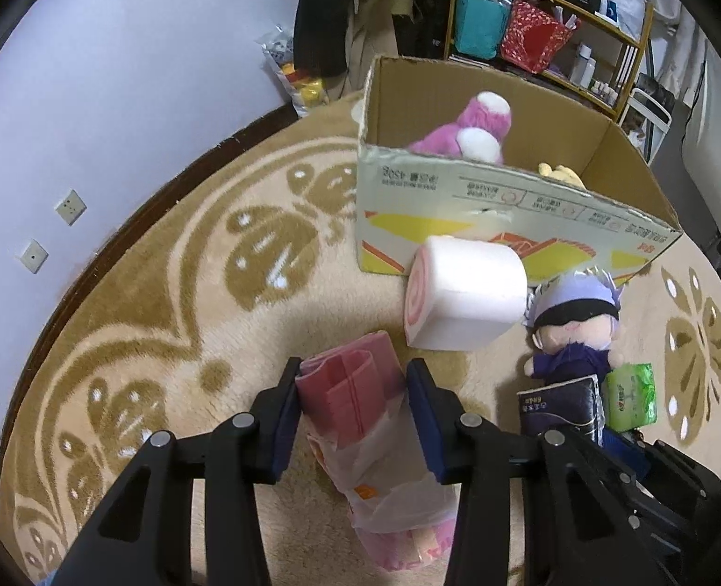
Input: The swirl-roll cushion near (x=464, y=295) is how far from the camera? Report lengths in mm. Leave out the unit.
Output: 122
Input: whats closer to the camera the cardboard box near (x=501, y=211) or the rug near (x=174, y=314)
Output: cardboard box
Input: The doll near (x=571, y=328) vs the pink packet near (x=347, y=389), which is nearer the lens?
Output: pink packet
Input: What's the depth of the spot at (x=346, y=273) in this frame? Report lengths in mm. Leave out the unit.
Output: 211
